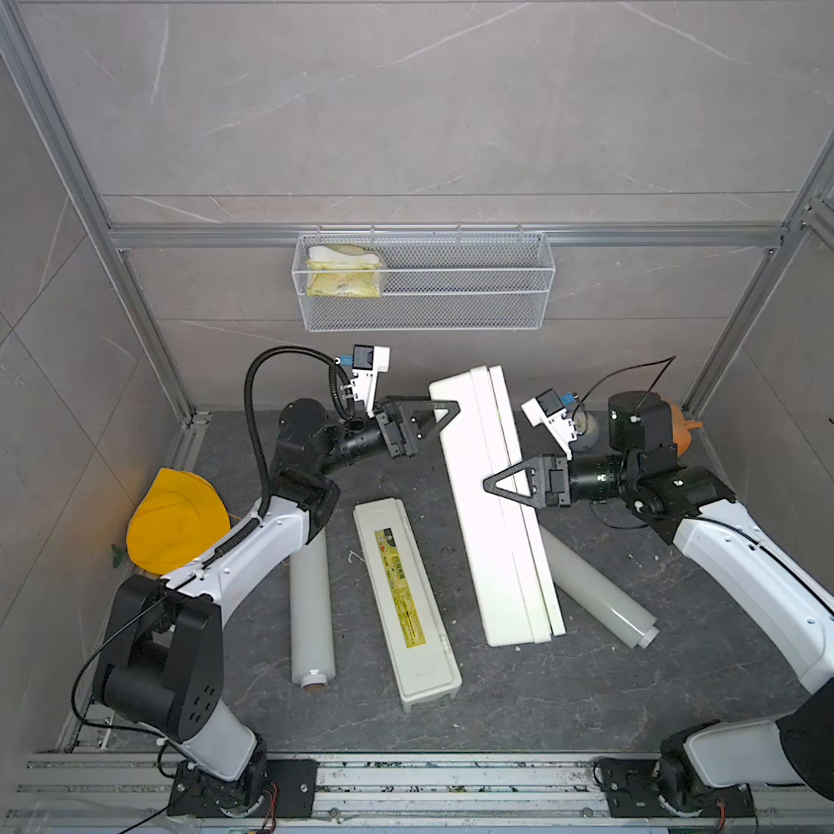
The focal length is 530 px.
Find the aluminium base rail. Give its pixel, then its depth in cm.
(74, 809), 73.7 cm
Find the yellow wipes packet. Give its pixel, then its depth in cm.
(333, 272), 88.6 cm
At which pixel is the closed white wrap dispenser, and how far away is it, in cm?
(423, 661), 79.2 cm
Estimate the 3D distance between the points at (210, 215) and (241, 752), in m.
0.829
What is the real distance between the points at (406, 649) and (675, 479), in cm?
45.1
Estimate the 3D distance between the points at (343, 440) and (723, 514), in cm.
42.9
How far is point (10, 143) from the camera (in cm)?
79.5
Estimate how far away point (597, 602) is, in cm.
90.0
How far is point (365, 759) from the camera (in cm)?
78.8
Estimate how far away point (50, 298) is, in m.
0.799
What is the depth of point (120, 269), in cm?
96.6
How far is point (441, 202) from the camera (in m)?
0.903
